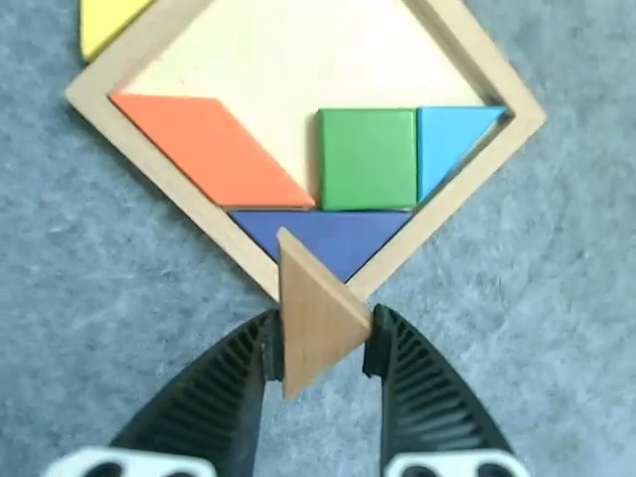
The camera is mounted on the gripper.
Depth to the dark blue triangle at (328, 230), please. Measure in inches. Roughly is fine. 7 in
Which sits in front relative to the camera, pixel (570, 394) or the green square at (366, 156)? The green square at (366, 156)
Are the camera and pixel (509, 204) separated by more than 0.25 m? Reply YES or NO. NO
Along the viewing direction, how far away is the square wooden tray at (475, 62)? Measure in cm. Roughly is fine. 17 cm
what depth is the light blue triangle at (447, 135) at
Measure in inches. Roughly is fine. 7 in
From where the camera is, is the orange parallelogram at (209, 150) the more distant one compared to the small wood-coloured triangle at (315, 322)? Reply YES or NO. YES
